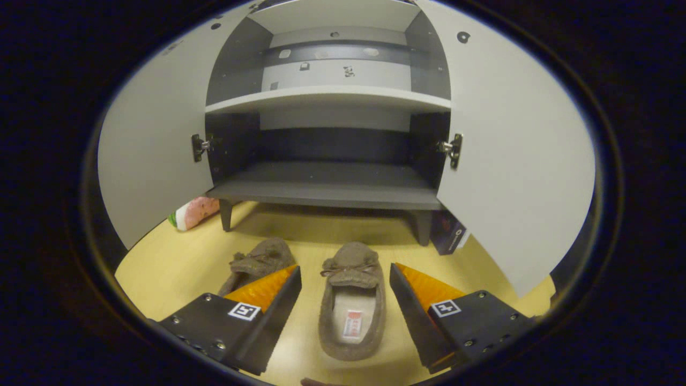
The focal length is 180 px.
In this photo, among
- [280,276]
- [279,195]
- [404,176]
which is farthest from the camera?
[404,176]

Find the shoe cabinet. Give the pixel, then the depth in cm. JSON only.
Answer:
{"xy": [327, 185], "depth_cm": 31.4}

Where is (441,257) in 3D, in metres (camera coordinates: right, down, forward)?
(0.195, 0.137, 0.286)

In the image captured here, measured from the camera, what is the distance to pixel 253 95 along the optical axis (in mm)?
203

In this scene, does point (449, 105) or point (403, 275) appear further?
point (449, 105)

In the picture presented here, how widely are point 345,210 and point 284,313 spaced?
14.32 inches

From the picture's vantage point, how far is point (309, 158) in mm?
521

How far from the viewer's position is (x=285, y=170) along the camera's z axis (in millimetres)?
403

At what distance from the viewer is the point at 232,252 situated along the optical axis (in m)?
0.275

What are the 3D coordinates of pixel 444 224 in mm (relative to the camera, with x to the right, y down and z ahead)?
(195, 60, 290)

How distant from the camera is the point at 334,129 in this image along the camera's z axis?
47.7cm

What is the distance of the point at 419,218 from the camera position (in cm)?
31.0

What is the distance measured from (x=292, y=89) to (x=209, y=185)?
27.1cm

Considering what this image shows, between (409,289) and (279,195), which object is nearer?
(409,289)

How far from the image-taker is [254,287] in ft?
0.306

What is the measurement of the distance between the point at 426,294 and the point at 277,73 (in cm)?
68.1

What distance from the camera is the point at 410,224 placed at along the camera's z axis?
39.6cm

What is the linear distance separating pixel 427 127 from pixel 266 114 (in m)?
0.470
